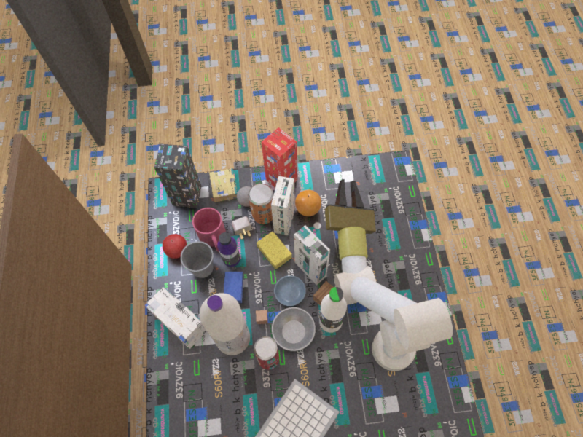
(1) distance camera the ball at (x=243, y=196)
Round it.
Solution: 142 cm
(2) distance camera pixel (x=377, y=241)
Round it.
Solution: 141 cm
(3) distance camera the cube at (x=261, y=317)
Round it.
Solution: 129 cm
